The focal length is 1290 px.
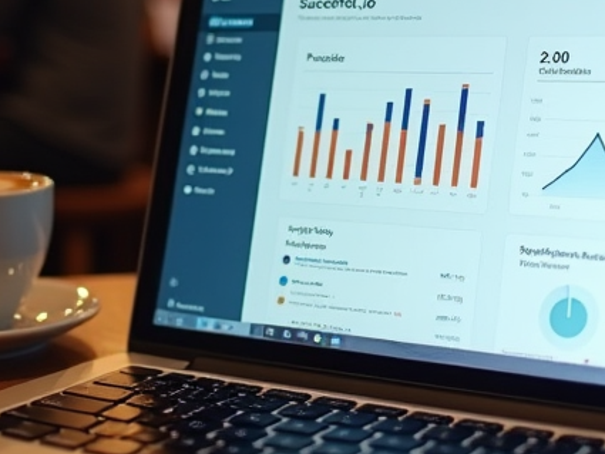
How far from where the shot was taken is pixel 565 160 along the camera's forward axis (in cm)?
64

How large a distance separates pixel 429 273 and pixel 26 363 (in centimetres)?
26

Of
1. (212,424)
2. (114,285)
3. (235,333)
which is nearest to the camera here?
(212,424)

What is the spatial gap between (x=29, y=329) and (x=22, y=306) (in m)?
0.09

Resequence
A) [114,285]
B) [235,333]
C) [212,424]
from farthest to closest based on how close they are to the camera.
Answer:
1. [114,285]
2. [235,333]
3. [212,424]

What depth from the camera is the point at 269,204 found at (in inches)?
28.6

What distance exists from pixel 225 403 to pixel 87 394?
8 centimetres

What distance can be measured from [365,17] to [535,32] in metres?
0.10

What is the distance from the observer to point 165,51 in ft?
11.5

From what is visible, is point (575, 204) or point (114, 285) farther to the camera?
point (114, 285)

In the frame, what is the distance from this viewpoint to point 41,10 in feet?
8.68

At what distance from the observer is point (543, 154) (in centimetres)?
65

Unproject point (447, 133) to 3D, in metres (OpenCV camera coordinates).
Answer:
(0.08, -0.05, 0.68)

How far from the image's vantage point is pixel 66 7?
8.57 feet

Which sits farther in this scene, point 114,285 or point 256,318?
point 114,285

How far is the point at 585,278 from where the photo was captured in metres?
0.63

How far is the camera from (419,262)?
0.67 m

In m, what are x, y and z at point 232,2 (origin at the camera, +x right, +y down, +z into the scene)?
(-0.04, -0.13, 0.76)

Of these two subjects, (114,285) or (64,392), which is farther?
(114,285)

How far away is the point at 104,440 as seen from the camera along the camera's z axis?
0.59m

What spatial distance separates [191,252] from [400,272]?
5.3 inches

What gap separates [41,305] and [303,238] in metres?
0.25

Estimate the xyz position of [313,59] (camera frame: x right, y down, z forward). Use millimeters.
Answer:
(7, -96, 731)
